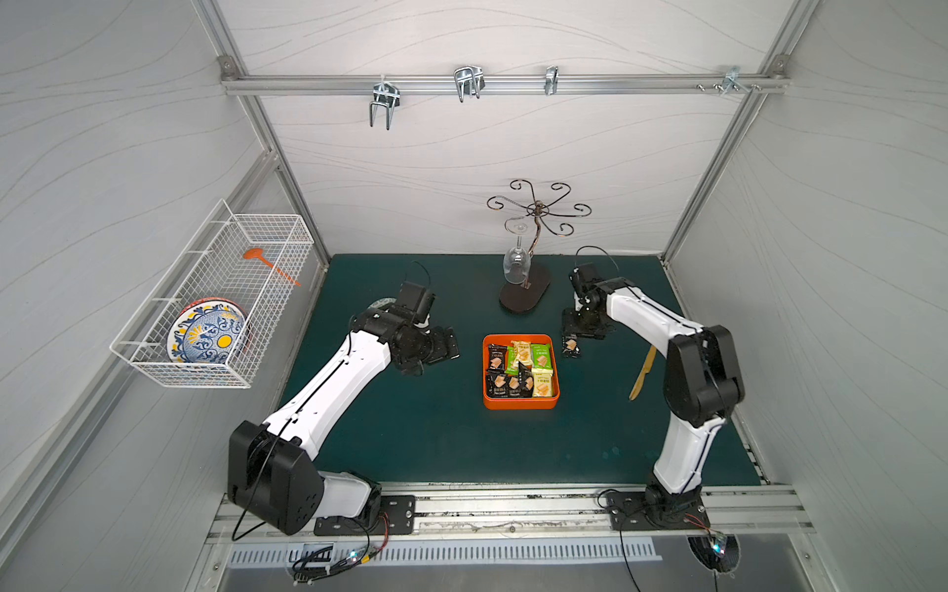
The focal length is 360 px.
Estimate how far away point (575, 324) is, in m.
0.875
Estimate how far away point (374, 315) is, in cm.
57.4
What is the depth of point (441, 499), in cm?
77.9
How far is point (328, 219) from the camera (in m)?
1.146
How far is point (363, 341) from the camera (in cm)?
53.6
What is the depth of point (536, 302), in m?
1.098
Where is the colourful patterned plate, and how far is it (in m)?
(225, 336), 0.635 m
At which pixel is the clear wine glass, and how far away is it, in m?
(516, 266), 0.941 m
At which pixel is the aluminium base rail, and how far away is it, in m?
(446, 513), 0.762 m
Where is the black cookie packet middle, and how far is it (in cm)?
(525, 372), 92.1 cm
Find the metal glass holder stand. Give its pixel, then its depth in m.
(539, 282), 1.147 m
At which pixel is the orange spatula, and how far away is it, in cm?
(256, 253), 79.2 cm
